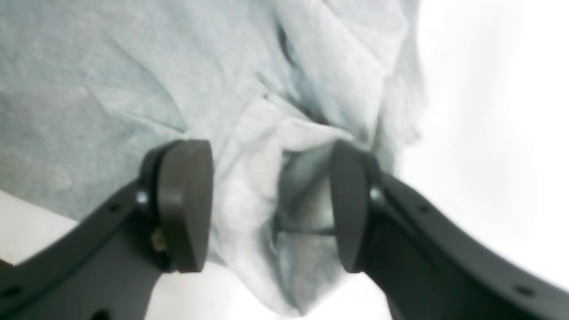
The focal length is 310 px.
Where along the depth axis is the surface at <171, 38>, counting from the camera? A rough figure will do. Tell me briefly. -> That's 262 millimeters.
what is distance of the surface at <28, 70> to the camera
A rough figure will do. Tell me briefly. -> The depth is 297 millimeters.
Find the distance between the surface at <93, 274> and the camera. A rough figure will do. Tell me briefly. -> It's roughly 62 millimeters from the lens.
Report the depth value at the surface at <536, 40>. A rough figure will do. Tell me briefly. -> Approximately 192 millimeters.
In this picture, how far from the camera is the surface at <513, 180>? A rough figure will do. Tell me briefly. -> It's about 192 millimeters away.
